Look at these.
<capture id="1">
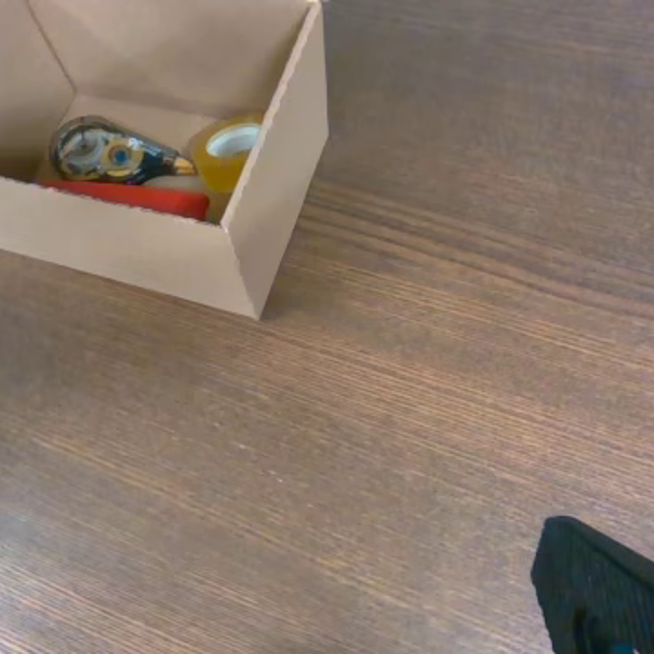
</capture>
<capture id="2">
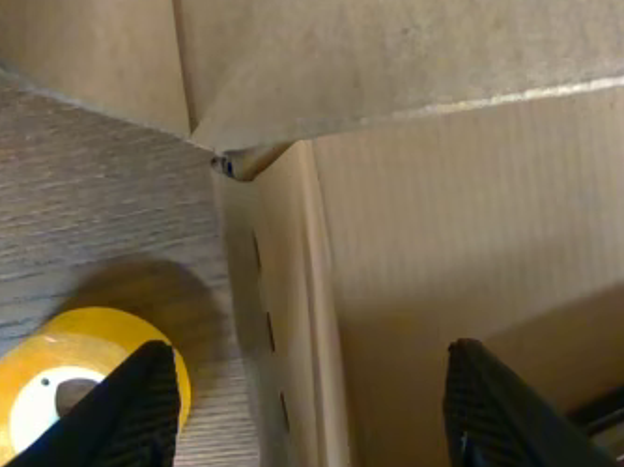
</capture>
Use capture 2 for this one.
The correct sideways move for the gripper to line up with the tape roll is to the left.
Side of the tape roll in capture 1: left.
